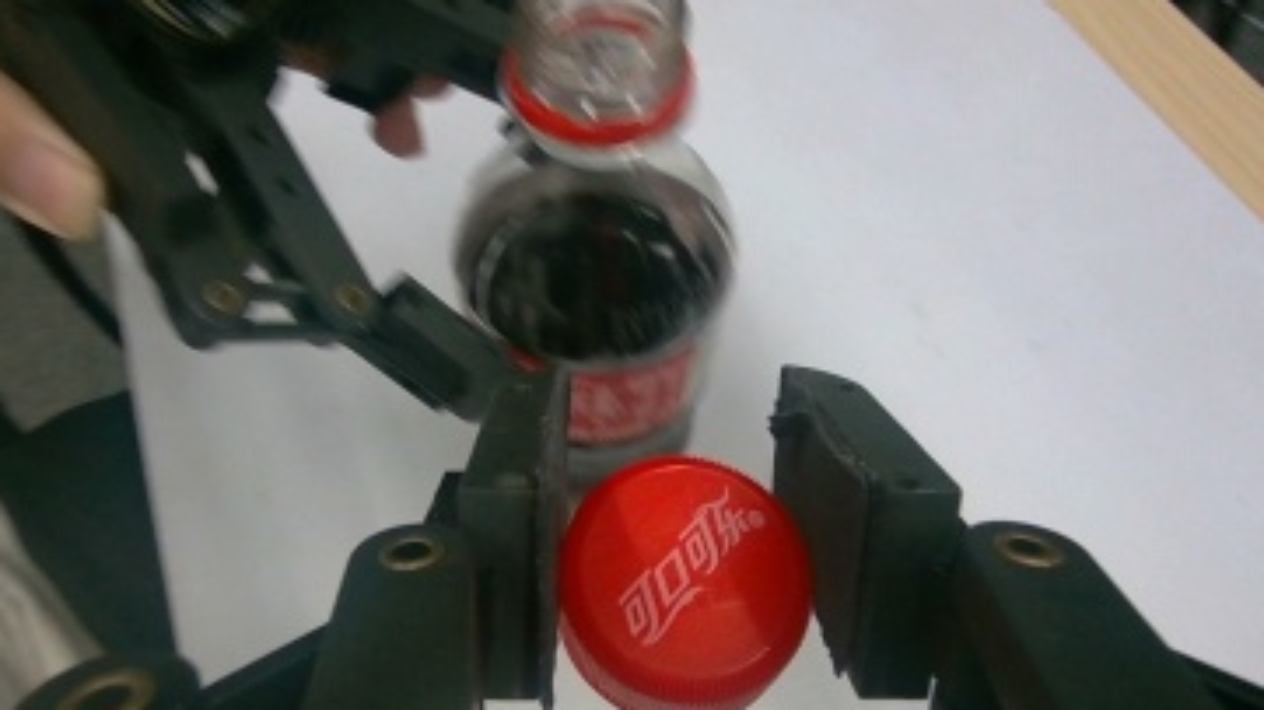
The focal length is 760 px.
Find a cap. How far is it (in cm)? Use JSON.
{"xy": [684, 589], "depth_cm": 8.0}
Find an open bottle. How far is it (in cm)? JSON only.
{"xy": [596, 264], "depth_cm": 14.5}
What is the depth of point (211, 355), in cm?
30.9
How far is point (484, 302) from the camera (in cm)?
15.5
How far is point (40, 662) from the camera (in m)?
0.28
